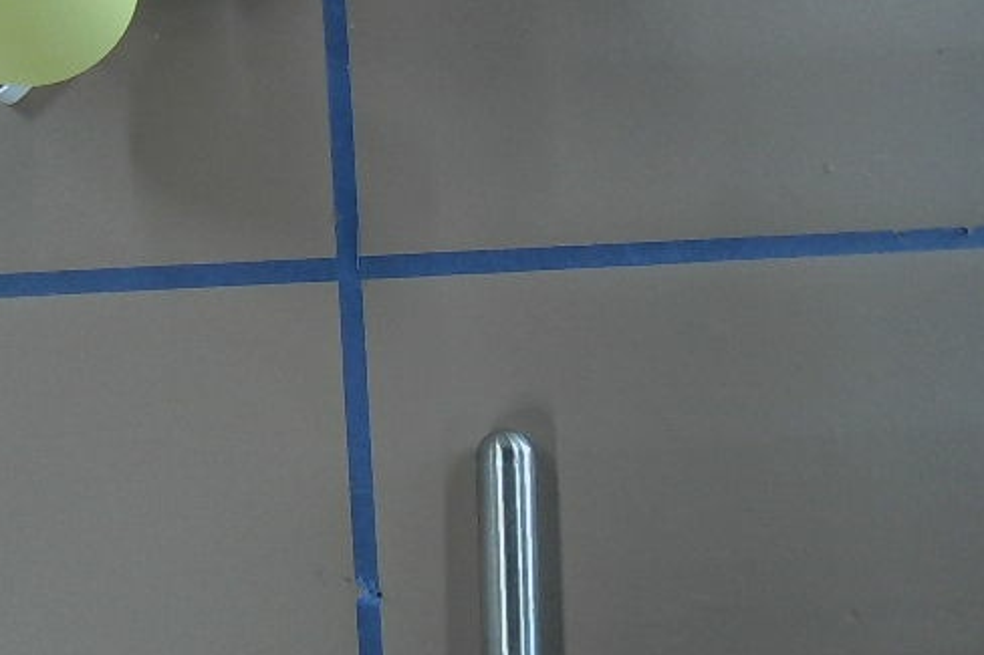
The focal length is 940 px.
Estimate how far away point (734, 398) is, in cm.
39.8
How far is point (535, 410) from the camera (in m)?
0.395
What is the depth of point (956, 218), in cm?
40.2
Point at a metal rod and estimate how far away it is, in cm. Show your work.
Position in the image: (507, 458)
Opposite edges: (484, 649), (538, 648)
Span in the image = √((538 − 484)² + (649 − 648)²) = 54 px
Physical span ≈ 2.2 cm
Depth = focal length × physical span ÷ span in the image = 940 × 2.2 ÷ 54 = 38.3 cm
